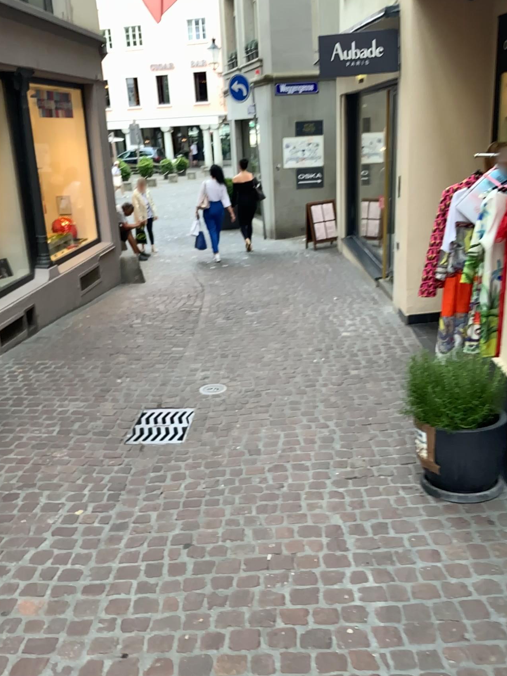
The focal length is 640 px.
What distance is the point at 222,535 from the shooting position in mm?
2831

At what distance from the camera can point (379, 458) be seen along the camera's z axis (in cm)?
347

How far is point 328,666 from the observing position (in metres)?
2.06

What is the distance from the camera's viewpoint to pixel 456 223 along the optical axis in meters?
3.63

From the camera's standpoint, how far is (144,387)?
15.9ft

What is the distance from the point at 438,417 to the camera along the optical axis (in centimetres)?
289

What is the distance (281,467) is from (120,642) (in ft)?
4.65

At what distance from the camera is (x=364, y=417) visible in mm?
4048

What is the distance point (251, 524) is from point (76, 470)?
117 cm

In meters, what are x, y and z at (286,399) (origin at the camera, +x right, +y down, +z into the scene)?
(0.23, 0.42, 4.41)

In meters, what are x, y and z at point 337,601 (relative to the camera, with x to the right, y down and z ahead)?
(0.31, 0.97, 2.36)

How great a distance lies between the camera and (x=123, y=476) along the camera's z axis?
3.46 m

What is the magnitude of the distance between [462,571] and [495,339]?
1.50m

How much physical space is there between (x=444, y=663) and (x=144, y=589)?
114cm

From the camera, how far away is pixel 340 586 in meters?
2.44

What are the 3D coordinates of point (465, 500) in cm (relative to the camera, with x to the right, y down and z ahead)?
(98, 75, 295)

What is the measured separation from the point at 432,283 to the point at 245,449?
1.53 metres

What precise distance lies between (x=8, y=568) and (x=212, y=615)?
93 cm
